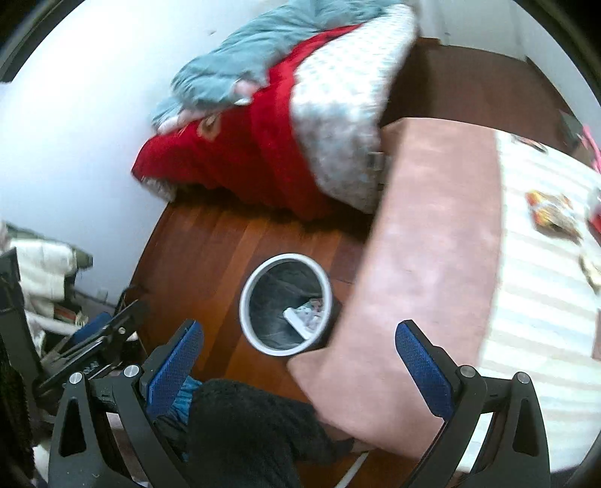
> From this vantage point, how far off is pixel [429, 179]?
Close to 31.3cm.
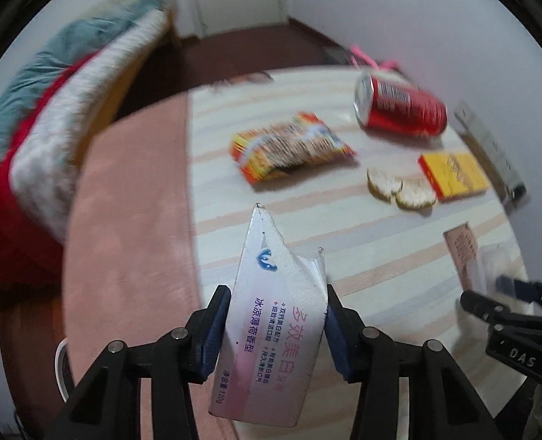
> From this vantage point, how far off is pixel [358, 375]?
Close to 6.0cm.
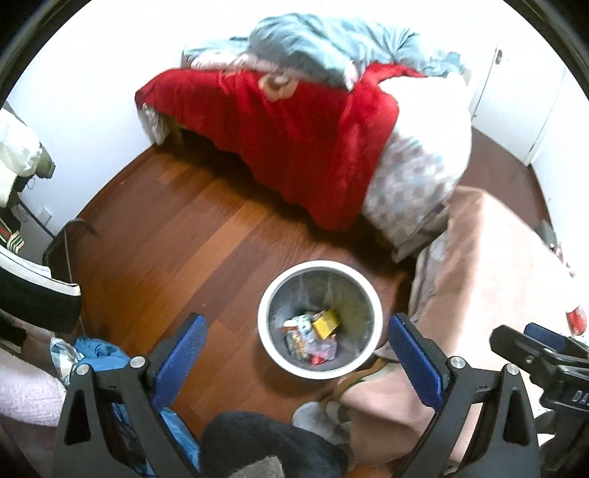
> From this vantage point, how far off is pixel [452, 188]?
Close to 44.5cm.
